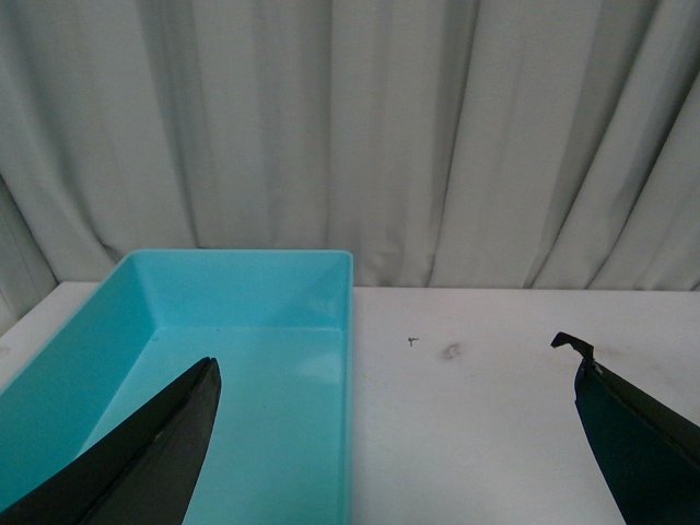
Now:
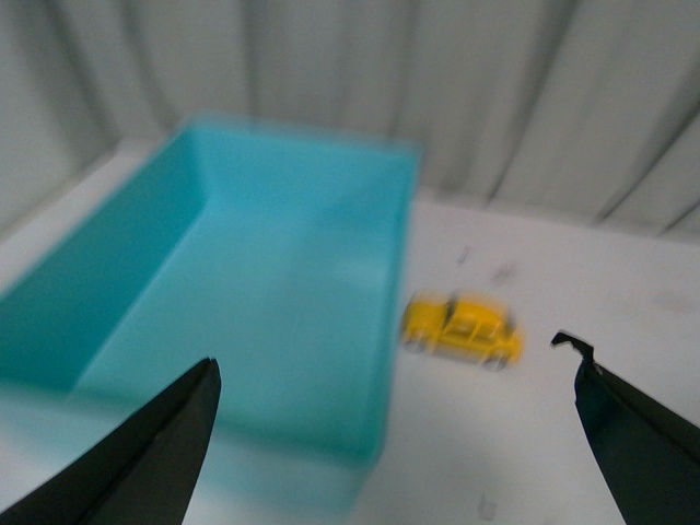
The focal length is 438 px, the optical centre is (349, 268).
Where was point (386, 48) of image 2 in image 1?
[311, 164]
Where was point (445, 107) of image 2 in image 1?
[371, 206]
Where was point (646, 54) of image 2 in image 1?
[527, 146]
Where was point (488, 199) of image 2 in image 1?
[425, 281]
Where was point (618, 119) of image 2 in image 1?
[520, 199]
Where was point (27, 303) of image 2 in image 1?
out of view
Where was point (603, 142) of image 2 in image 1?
[512, 219]
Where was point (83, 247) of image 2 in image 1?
[27, 387]
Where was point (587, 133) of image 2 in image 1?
[498, 214]
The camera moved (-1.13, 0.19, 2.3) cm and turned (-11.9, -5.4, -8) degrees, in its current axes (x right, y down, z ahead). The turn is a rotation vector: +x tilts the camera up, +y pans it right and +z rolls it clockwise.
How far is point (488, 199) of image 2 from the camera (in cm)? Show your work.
Same point in image 1: (425, 281)
Lens distortion: small
Corrected for the turn = (425, 281) rotated by (11.9, 5.4, 8) degrees = (474, 203)
Parallax in x = 474 − 488 = -14 px
Pixels from centre = 474 − 349 = 125 px
Depth = (focal length × move right − pixels from centre × move ahead) / parallax = (438 × (-1.13) − 125 × 2.3) / (-14) = (-494.94 − 287.5) / (-14) = -782.44 / (-14) = 55.9 cm
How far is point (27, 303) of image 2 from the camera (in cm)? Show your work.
Same point in image 1: out of view, so can't triangulate
Depth by eye ≈ 28.3 cm
